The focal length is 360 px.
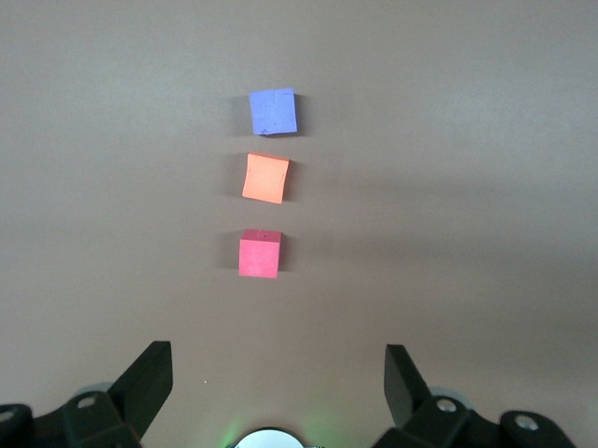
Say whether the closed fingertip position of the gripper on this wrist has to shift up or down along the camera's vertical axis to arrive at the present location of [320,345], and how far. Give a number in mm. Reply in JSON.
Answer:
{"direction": "down", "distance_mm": 155}

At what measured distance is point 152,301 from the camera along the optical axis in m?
0.64

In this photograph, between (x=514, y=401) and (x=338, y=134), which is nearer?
(x=338, y=134)

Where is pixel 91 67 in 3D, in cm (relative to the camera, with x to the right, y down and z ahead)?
(-31.8, -24.2, 54.2)

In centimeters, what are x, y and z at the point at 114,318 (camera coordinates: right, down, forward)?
(-33.8, 16.3, 64.8)

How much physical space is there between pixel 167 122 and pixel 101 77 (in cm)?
11.6

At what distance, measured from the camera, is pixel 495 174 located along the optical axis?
1.942 feet

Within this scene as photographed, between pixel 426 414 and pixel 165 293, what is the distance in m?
0.60

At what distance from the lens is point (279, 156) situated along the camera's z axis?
0.58m

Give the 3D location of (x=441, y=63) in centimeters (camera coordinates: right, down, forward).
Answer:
(21.3, -25.2, 54.8)

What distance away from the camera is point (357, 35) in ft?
1.76

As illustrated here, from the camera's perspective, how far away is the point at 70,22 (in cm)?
52.6

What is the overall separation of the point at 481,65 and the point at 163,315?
2.203ft

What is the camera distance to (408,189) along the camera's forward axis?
597 mm

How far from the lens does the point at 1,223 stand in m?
0.60

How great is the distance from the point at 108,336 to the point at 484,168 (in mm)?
718

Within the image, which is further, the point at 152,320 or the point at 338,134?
the point at 152,320

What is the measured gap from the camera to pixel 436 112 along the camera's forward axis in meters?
0.57

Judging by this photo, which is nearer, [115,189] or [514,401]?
[115,189]

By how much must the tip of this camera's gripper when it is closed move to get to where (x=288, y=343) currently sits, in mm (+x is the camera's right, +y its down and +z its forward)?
(-15, 151, 501)

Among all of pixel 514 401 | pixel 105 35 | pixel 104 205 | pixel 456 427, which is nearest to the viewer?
pixel 456 427

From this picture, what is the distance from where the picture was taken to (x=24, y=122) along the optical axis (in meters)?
0.56

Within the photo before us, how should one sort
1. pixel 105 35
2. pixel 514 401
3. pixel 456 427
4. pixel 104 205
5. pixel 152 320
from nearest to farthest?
1. pixel 456 427
2. pixel 105 35
3. pixel 104 205
4. pixel 152 320
5. pixel 514 401

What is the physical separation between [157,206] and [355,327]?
40.5cm

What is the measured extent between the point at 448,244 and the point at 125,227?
54.8cm

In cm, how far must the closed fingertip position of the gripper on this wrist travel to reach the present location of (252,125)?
46.6

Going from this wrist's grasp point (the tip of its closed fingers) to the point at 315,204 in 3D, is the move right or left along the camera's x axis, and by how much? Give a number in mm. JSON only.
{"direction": "right", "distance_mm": 32}
